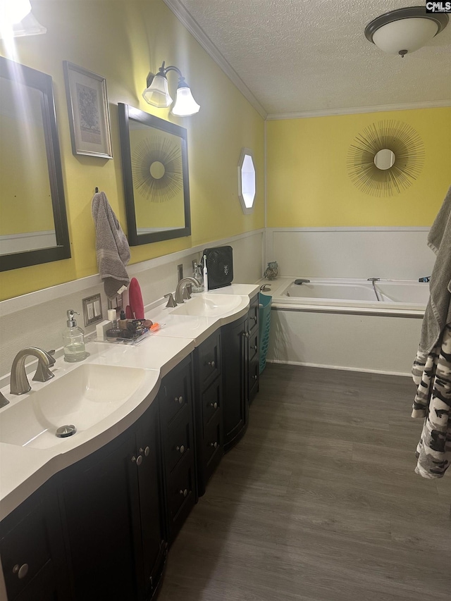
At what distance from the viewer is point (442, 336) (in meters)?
1.29

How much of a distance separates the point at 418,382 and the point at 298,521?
0.90 meters

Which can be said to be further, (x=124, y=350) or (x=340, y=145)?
(x=340, y=145)

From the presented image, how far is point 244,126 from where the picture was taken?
3.79m

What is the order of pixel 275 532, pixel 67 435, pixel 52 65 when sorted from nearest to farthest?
pixel 67 435, pixel 52 65, pixel 275 532

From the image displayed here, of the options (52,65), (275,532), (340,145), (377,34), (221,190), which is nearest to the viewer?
(52,65)

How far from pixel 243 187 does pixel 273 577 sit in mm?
3162

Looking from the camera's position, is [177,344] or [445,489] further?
[445,489]

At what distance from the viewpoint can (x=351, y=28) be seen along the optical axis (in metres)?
2.42

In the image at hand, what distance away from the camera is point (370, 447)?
2.38 meters

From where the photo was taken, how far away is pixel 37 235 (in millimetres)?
1400

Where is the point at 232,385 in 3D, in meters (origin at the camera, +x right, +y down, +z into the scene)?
(0.04, 0.47, 2.28)

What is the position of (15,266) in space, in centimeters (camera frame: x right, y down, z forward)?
(-67, -11, 130)

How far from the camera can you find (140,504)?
4.17 ft

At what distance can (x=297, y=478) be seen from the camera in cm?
213

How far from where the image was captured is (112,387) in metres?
1.41

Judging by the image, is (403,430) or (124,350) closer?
(124,350)

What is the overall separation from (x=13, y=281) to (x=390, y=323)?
2.82 metres

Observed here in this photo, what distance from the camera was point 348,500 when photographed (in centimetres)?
196

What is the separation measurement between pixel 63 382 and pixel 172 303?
3.17 ft

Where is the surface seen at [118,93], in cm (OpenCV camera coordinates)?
(-47, -91, 180)

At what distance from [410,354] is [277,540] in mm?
2074

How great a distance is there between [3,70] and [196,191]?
5.15 feet
